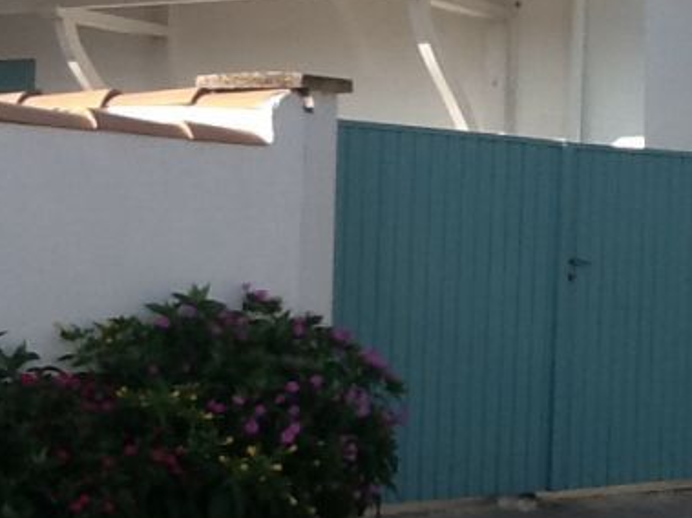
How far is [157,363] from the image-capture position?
566 cm

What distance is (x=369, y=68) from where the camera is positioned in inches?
410

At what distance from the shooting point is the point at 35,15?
1145cm

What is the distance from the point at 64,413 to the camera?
535 cm

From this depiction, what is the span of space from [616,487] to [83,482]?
4.00m

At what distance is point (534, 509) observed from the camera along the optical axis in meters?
7.74

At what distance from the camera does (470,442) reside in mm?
7550

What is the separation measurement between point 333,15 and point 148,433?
5.67 m

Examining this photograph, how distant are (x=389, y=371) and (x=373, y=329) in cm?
42

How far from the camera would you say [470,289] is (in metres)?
7.47

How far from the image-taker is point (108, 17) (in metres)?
11.0

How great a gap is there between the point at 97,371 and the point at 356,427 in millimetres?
1014

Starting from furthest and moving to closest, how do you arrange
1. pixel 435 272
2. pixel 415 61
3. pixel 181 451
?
pixel 415 61
pixel 435 272
pixel 181 451

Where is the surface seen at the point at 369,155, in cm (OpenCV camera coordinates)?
(11, -49, 705)

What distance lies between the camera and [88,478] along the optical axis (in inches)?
205

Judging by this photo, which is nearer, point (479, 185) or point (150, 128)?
point (150, 128)

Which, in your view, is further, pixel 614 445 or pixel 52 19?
pixel 52 19

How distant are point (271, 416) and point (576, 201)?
113 inches

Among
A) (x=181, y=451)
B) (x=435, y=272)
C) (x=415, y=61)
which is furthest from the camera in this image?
(x=415, y=61)

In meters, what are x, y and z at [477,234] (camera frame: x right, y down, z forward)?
(0.66, -0.12, 7.48)

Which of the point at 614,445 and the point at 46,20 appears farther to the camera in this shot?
the point at 46,20

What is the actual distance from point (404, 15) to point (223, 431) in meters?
5.28

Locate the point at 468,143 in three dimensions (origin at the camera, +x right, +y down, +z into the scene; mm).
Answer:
(611, -580, 7420)
